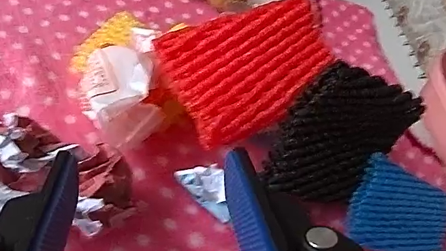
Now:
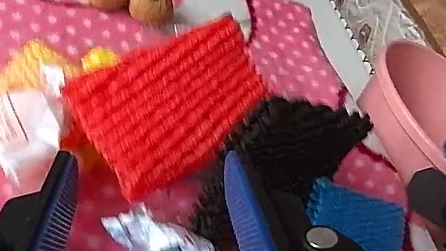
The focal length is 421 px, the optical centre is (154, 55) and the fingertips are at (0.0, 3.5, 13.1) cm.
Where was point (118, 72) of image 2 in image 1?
[205, 32]
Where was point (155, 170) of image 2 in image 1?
[233, 119]
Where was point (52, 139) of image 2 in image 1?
[141, 88]
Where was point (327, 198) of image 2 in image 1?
[381, 172]
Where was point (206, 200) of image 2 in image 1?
[275, 157]
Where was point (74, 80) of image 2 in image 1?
[167, 36]
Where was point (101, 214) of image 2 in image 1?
[175, 167]
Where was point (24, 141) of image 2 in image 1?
[115, 89]
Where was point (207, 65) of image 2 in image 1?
[283, 33]
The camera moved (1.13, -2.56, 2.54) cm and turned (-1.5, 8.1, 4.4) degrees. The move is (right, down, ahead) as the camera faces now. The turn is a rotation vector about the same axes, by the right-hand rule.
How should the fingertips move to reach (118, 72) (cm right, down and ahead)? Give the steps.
Match in image 1: (205, 32)
Lens distortion: small
With the camera's turn undone = (205, 32) rotated by (1.5, -8.1, -4.4) degrees = (143, 20)
Disparity in y = 20 − 72 = -52 px
Pixels from centre = 20 − 55 = -35 px
Depth = (focal length × move down − pixels from centre × move ahead) / disparity = (421 × (-2.56) − (-35) × 2.54) / (-52) = (-1077.76 − (-88.9)) / (-52) = -988.86 / (-52) = 19.0 cm
Right of the camera = (x − centre x) × depth / focal length = (118 − 154) × 19.0 / 421 = -1.6 cm
Down from the camera = (y − centre y) × depth / focal length = (72 − 55) × 19.0 / 421 = 0.8 cm
Offset = (right, down, depth) − fingertips = (-1.6, 0.8, 19.0) − (0.0, 3.5, 13.1) = (-1.6, -2.7, 5.9) cm
If I closed now, would that point be between the fingertips? no
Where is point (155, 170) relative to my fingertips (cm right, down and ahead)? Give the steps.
Match in image 1: (233, 119)
Lens distortion: small
With the camera's turn undone = (233, 119) rotated by (1.5, -8.1, -4.4) degrees = (177, 103)
Disparity in y = 103 − 170 = -67 px
Pixels from centre = 103 − 55 = 48 px
Depth = (focal length × move down − pixels from centre × move ahead) / disparity = (421 × (-2.56) − 48 × 2.54) / (-67) = (-1077.76 − 121.92) / (-67) = -1199.68 / (-67) = 17.9 cm
Right of the camera = (x − centre x) × depth / focal length = (155 − 154) × 17.9 / 421 = 0.0 cm
Down from the camera = (y − centre y) × depth / focal length = (170 − 55) × 17.9 / 421 = 4.9 cm
Offset = (right, down, depth) − fingertips = (0.0, 4.9, 17.9) − (0.0, 3.5, 13.1) = (0.0, 1.4, 4.8) cm
If I closed now, would that point be between the fingertips? no
